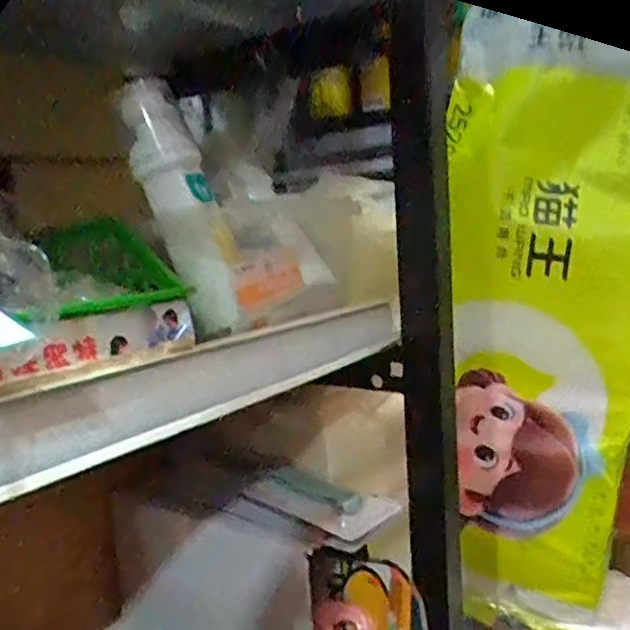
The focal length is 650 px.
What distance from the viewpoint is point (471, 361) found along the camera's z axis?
2.113 ft

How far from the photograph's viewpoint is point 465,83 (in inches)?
23.87

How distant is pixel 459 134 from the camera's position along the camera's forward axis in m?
0.638

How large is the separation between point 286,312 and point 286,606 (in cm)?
23.9

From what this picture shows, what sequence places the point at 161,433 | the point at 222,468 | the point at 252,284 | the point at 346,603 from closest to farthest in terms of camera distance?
the point at 161,433 → the point at 252,284 → the point at 346,603 → the point at 222,468

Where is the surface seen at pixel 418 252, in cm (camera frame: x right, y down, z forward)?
(7.4, -4.5, 46.5)

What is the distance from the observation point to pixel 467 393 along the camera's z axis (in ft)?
2.131

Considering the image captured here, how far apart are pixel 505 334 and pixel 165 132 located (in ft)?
1.225

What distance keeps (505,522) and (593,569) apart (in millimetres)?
88

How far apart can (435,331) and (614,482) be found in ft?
0.883

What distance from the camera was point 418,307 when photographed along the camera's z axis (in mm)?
484

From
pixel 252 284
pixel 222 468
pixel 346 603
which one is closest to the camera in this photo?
pixel 252 284

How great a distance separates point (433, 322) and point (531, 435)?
0.708ft

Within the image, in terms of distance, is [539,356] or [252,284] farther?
[539,356]

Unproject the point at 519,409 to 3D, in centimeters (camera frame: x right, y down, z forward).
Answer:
(19.9, 9.2, 63.6)

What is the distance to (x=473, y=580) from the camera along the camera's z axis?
0.674 metres

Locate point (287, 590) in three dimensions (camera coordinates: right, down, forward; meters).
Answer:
(-0.021, 0.208, 0.491)

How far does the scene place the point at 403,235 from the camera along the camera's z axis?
46.9 cm

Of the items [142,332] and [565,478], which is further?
[565,478]

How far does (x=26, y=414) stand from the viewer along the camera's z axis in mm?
270

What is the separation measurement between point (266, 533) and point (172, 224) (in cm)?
26.2

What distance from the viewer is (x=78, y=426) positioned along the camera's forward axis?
0.939ft

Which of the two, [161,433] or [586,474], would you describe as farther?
[586,474]
